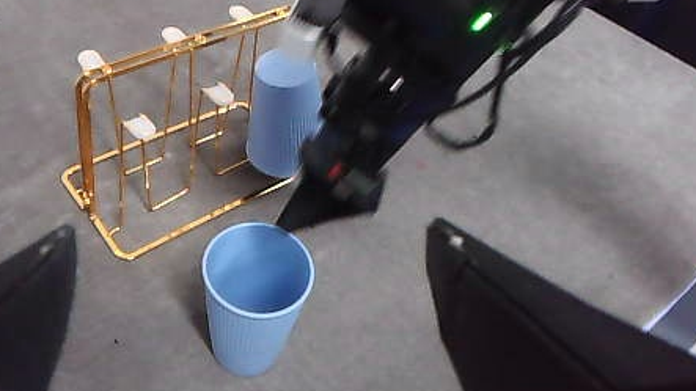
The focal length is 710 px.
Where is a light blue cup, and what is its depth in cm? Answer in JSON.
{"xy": [256, 266], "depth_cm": 57.5}
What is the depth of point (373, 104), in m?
0.476
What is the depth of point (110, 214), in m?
0.687
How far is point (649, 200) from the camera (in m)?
0.760
